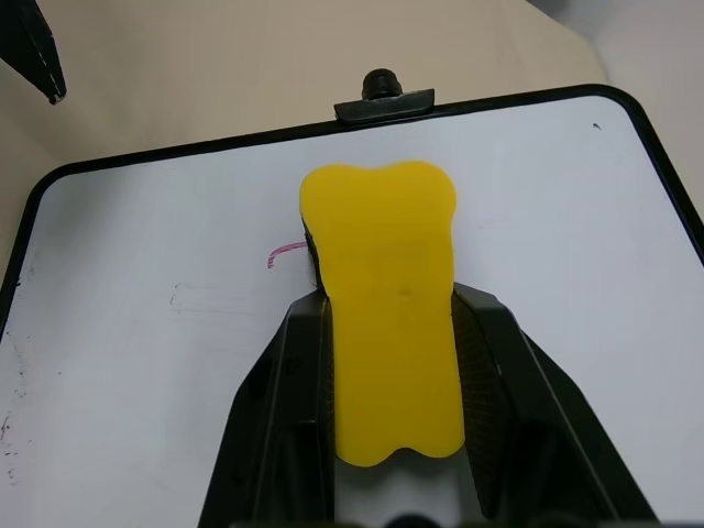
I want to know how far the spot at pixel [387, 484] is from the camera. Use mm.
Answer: 98 mm
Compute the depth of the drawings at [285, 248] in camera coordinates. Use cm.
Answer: 12.3 cm
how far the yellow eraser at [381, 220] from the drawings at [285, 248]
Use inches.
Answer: 1.4 in
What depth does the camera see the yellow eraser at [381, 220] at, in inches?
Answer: 3.9 in
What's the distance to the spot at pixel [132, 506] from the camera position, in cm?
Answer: 10.1 cm
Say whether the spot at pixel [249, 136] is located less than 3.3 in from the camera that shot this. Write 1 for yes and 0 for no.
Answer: 0
